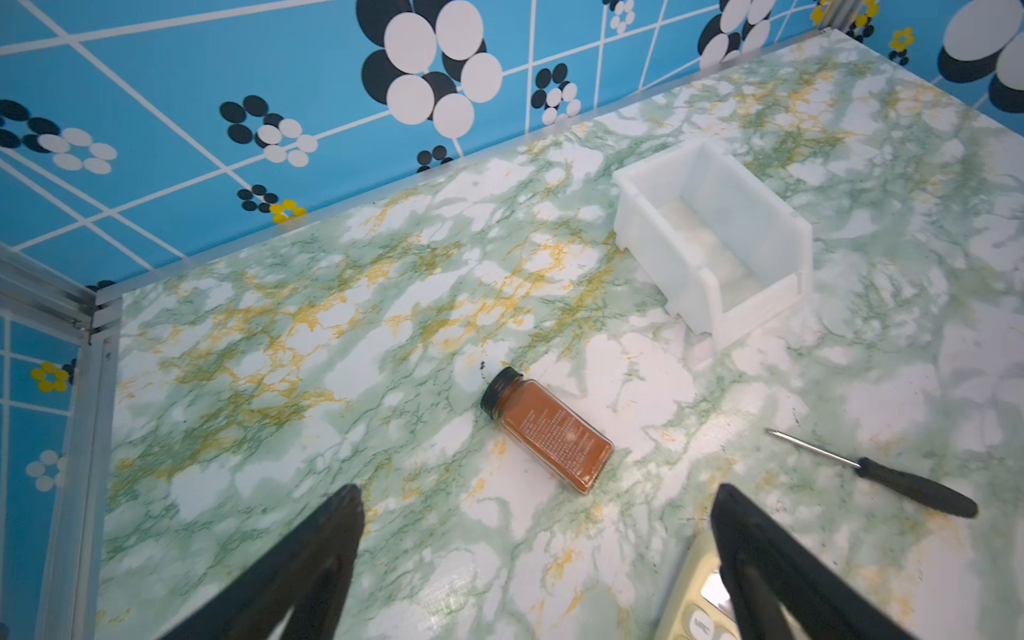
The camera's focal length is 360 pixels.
Compared with the sweet pepper spice bottle at (517, 401), is the white bin at (720, 243) the object that calls for a wider grip from the robot hand? Answer in JSON.
=> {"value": "yes"}
If the sweet pepper spice bottle at (517, 401) were set centered on the white bin at (720, 243), would some of the white bin at (720, 243) still show around it when seen from above? Answer in JSON.
=> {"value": "yes"}
